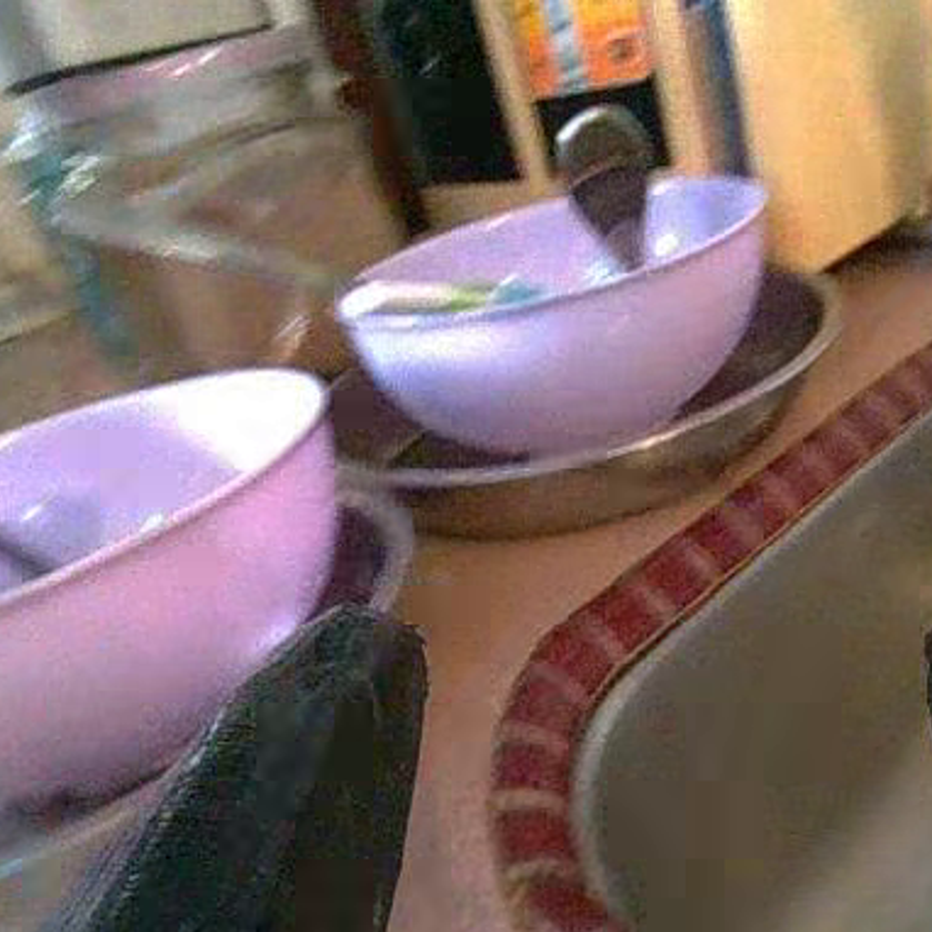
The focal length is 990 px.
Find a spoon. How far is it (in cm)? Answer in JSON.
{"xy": [603, 145], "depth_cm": 32.0}
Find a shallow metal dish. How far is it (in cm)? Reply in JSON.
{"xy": [457, 489], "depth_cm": 27.5}
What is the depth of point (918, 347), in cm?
35.5
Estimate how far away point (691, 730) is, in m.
0.267
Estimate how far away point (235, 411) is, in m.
0.273
